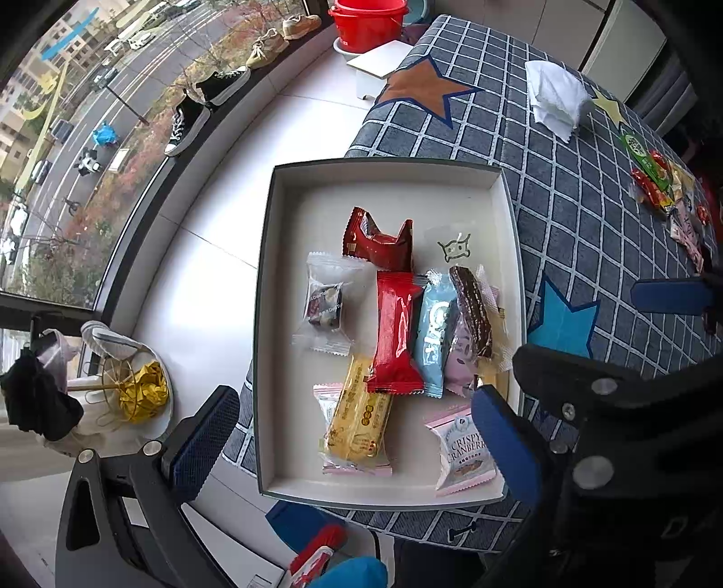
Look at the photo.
point (280, 443) depth (from camera) = 207 mm
point (513, 95) depth value = 234 mm
depth of point (481, 383) = 186 mm
nearer item, point (474, 136) vs point (260, 327) = point (260, 327)
point (432, 255) depth (from camera) = 216 mm
point (375, 258) z-depth = 201 mm
Euclidean point (432, 255)–point (375, 258) = 50 mm
